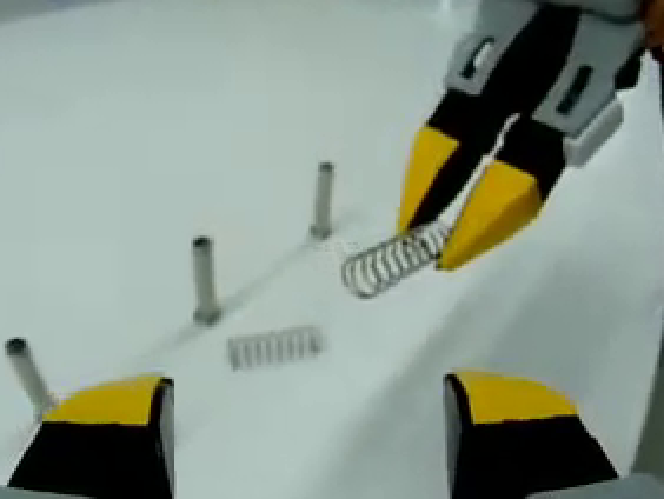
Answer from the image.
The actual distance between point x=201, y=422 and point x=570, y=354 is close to 22.6 centimetres.
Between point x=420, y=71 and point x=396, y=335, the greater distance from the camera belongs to point x=420, y=71.
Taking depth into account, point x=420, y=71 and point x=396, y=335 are 52.3 centimetres apart.
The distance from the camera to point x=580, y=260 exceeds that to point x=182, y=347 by 9.4 centimetres.
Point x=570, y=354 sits 29.6 centimetres from the camera.
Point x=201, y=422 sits 24.2 centimetres from the camera.
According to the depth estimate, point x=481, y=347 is 30.0 centimetres from the camera.
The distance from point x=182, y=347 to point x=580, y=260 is 30.5 centimetres.
